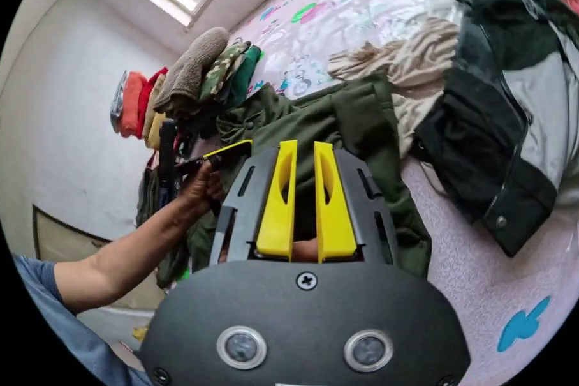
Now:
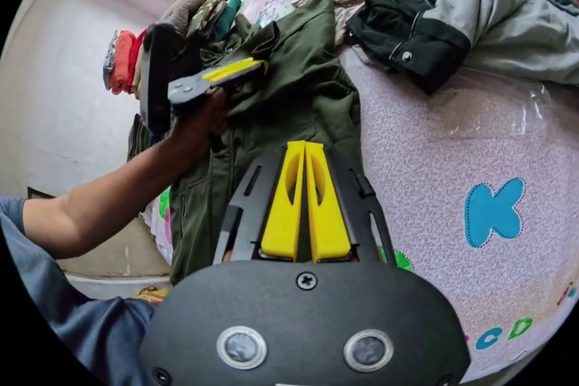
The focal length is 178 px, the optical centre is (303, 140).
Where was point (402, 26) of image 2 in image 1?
[495, 162]
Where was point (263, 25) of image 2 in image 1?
[292, 97]
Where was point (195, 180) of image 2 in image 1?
hidden
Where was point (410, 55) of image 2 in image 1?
[505, 221]
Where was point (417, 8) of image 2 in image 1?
[510, 130]
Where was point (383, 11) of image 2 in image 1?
[473, 134]
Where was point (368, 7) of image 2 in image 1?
[446, 114]
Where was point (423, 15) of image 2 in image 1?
[521, 154]
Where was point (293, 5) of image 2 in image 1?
[330, 74]
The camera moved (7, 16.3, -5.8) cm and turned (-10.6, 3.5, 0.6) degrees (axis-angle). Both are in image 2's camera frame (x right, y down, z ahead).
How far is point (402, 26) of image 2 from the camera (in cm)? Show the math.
Match in image 1: (495, 162)
Lens distortion: too large to triangulate
Depth ≈ 20.8 cm
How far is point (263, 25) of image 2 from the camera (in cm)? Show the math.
Match in image 1: (292, 97)
Lens distortion: too large to triangulate
Depth ≈ 52.0 cm
